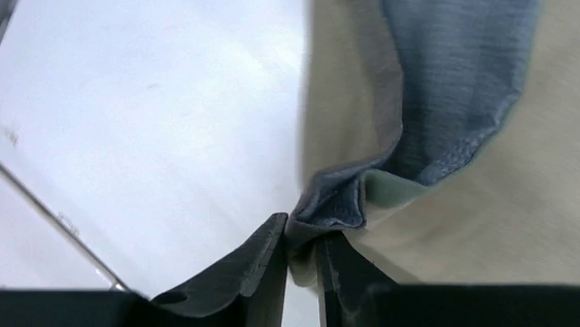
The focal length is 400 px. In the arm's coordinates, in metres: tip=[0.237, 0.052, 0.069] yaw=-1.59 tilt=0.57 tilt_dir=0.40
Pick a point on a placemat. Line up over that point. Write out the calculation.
Placemat: pixel (342, 199)
Spot straight below the gripper: (337, 168)
Error right in the picture ≈ 0.013 m
Error up in the picture ≈ 0.005 m (measured in the arm's xy plane; from this camera angle, the point appears below the landing spot)
Picture right, in the arm's axes = (cos(yaw), sin(yaw)) = (cos(-1.59), sin(-1.59)) = (-0.019, -1.000)
Picture up, in the arm's axes = (-sin(yaw), cos(yaw)) = (1.000, -0.019)
Move = error right × picture right + error up × picture up = 0.013 × (-0.019, -1.000) + 0.005 × (1.000, -0.019) = (0.005, -0.013) m
New position = tip + move = (0.237, 0.052) + (0.005, -0.013) = (0.242, 0.039) m
Length of the move = √(0.005² + (-0.013)²) = 0.014 m
Lined up before moving (within 0.02 m)? 0.014 < 0.02, so yes
